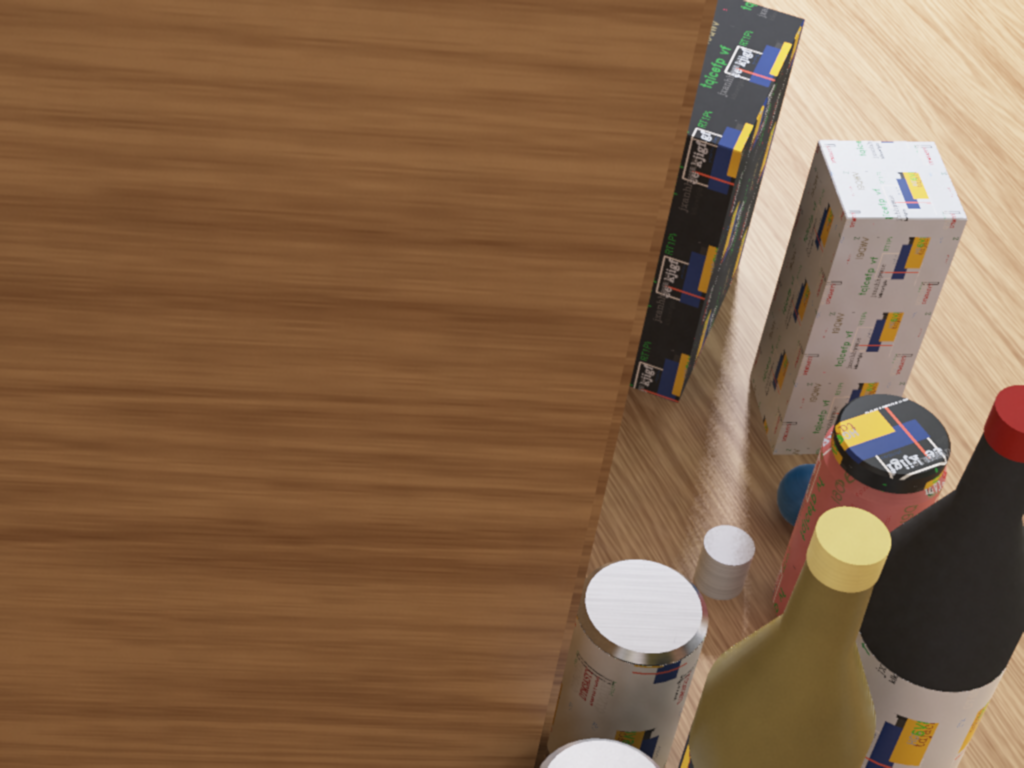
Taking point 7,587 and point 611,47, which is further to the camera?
point 7,587

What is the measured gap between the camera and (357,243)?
0.69 metres

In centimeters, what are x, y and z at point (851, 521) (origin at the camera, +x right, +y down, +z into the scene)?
(13.5, 5.4, 77.9)

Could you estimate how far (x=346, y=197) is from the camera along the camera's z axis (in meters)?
0.68

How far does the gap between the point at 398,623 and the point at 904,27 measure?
35.44 inches

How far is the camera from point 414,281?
2.309 ft

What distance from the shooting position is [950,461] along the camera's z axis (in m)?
1.24

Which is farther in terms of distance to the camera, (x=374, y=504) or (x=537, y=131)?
(x=374, y=504)

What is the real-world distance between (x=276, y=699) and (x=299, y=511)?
0.424ft

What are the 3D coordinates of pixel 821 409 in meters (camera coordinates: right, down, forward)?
(0.188, 0.015, 1.195)

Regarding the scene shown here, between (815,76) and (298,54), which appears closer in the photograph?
(298,54)

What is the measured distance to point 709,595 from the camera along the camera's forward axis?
1134mm

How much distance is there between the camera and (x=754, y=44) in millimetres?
1175

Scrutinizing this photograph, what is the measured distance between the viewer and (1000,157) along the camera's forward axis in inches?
57.70

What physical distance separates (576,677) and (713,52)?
1.306 feet

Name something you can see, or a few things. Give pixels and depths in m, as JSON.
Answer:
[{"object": "box", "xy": [854, 285], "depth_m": 1.122}, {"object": "cylinder", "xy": [724, 562], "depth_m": 1.112}]

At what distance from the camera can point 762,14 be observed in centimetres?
119.8

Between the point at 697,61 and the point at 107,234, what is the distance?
0.21m
